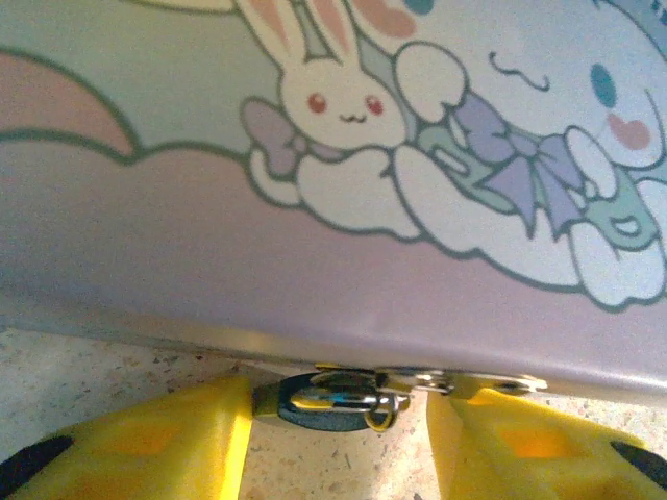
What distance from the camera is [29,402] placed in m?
0.08

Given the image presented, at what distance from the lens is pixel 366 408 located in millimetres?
81

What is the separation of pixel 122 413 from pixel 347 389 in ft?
0.14

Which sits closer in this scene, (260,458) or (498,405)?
(498,405)

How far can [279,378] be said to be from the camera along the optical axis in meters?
0.10

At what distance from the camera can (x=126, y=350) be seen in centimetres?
9.2

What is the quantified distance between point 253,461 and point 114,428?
4.0 cm

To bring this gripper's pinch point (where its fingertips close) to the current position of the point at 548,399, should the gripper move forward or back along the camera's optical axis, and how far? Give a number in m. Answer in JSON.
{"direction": "forward", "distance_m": 0.044}

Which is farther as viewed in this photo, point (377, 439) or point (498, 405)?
point (377, 439)

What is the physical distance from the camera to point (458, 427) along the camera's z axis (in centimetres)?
7.2

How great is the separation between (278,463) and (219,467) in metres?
0.03

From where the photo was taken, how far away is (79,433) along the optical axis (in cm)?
6.5

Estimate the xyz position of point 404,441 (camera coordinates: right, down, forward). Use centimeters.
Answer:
(2.0, 5.3, 11.2)

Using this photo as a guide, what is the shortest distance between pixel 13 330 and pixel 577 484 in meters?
0.11

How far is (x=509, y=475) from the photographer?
0.182 feet

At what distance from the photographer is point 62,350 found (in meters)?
0.09

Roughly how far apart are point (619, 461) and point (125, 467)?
0.07 metres

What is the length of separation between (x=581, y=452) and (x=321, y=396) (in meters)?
0.04

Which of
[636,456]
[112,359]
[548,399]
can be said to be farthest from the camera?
[548,399]

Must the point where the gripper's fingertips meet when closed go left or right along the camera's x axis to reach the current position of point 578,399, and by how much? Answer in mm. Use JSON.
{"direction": "right", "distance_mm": 85}

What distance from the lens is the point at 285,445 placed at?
0.328 ft

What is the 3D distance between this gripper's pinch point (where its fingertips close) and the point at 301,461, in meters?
0.02

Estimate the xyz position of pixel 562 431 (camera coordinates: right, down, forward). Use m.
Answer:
(0.038, 0.030, 0.066)

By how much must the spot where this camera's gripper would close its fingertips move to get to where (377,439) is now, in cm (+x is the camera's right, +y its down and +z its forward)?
(1.1, 1.7, 1.7)

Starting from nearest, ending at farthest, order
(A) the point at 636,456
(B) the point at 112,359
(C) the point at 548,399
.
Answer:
(A) the point at 636,456 → (B) the point at 112,359 → (C) the point at 548,399

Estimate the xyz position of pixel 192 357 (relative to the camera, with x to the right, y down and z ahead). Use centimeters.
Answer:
(-3.4, 2.6, 9.8)
